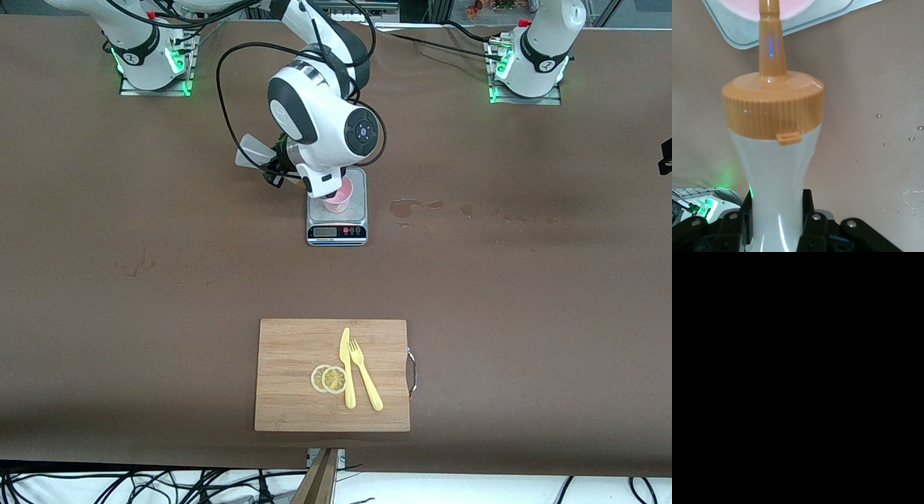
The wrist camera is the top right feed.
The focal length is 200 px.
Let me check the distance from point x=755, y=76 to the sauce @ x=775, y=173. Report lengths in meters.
The distance is about 0.067 m.
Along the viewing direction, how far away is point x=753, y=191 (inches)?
Somewhere near 4.3 in.
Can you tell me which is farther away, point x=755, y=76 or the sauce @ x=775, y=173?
Looks like point x=755, y=76.
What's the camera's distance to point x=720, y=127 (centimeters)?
I'd say 38.0 cm.
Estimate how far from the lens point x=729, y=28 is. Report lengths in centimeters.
Around 21.2 cm.
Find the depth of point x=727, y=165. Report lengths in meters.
Approximately 0.471 m.
